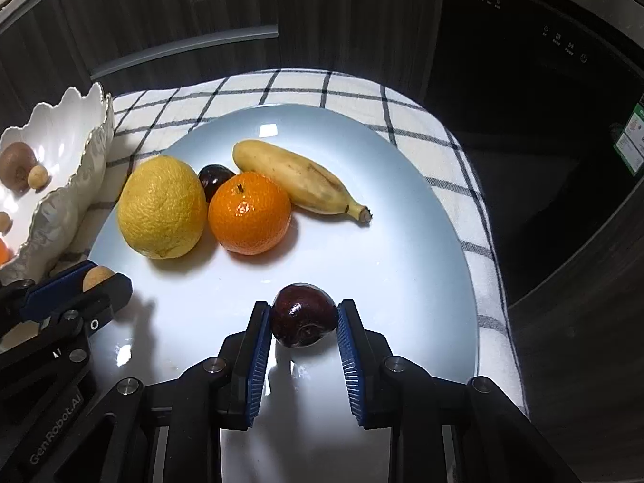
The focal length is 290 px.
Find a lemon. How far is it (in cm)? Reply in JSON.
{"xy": [162, 204], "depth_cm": 14.1}
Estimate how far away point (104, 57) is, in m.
0.591
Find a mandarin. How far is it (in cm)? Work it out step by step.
Position in the image: (250, 211)
Endpoints: (224, 246), (275, 182)
Size in the image = √((275 − 224)² + (246 − 182)²) = 82 px
Actual size ≈ 4.5 cm
Distance = focal length × actual size / size in the image = 290 × 4.5 / 82 = 15.9 cm
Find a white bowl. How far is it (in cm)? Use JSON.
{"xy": [70, 136], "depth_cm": 25.3}
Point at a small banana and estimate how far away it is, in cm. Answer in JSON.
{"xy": [313, 189], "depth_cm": 17.1}
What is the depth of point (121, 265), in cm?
16.7
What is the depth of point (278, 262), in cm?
17.1
